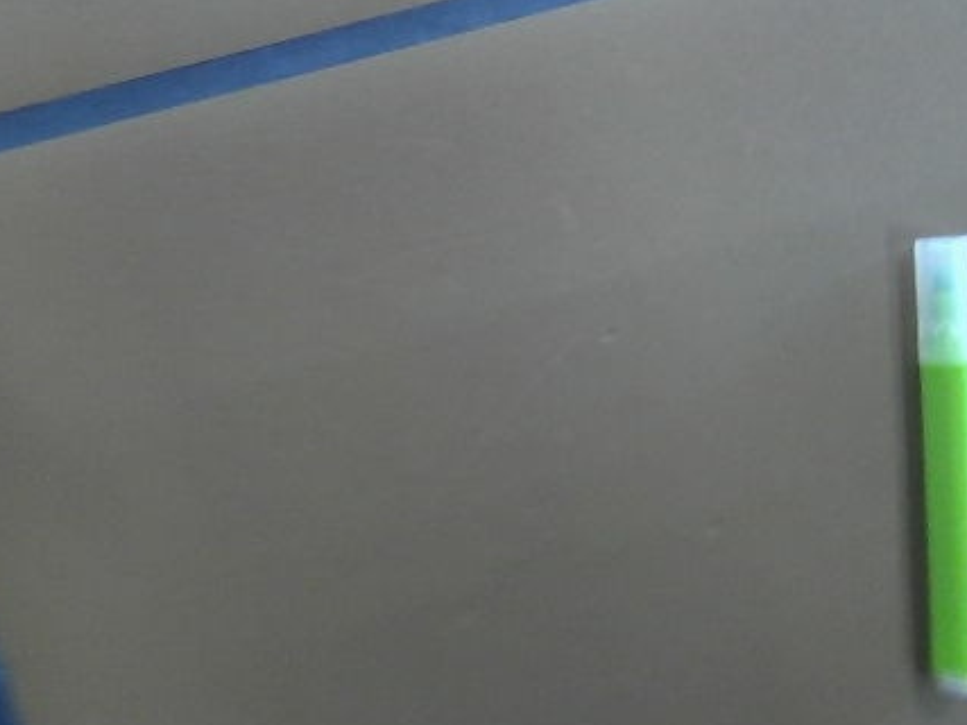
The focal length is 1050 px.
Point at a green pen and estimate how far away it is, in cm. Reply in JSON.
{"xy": [945, 257], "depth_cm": 29.2}
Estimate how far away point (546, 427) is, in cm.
28.0
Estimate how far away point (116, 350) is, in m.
0.264
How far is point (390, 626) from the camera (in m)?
0.280
